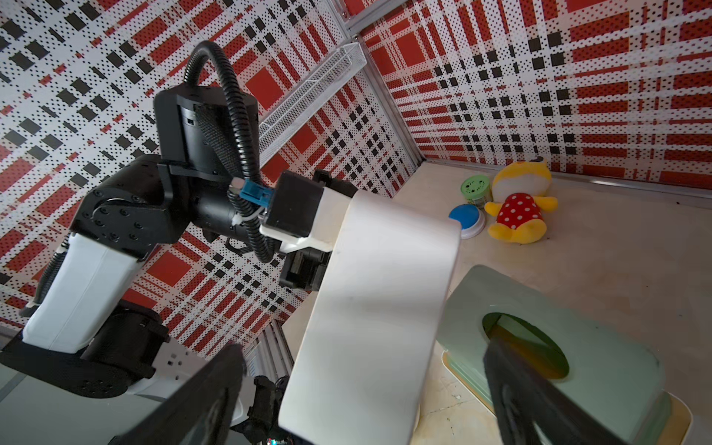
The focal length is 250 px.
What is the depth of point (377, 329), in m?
0.125
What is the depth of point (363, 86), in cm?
78.8
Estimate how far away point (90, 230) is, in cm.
20.6
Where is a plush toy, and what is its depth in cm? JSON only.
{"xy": [520, 184], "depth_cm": 51.7}
